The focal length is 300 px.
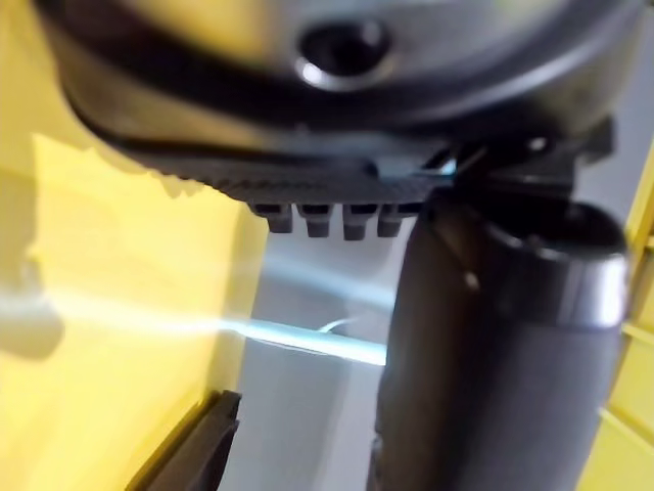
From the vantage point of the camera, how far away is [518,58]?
0.041 meters

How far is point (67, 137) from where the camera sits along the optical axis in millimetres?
111

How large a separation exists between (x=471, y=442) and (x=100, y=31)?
8.4cm

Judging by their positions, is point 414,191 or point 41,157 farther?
point 41,157

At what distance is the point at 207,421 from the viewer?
34.7cm

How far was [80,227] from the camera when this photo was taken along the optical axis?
0.420 feet

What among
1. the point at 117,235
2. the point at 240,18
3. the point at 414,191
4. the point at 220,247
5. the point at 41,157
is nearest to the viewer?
the point at 240,18

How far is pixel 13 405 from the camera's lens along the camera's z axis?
10.9cm

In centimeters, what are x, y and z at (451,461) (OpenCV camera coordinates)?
(2.0, 3.6, 5.5)

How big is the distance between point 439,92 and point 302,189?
0.038 metres

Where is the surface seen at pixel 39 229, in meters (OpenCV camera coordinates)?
(-0.107, -0.011, 0.108)

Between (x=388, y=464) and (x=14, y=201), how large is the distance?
5.37 inches

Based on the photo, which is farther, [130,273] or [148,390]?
[148,390]

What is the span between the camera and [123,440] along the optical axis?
8.00 inches

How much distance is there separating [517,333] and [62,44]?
79 millimetres

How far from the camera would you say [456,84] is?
0.044m

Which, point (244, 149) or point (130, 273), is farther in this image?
point (130, 273)

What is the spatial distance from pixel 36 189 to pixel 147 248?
83mm

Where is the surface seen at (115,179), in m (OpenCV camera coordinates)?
(-0.105, -0.038, 0.143)

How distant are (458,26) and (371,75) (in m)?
0.012

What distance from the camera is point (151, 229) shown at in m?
0.183

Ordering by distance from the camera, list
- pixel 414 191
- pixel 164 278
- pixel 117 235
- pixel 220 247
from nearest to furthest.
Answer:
1. pixel 414 191
2. pixel 117 235
3. pixel 164 278
4. pixel 220 247

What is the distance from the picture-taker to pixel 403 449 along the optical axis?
6.7cm
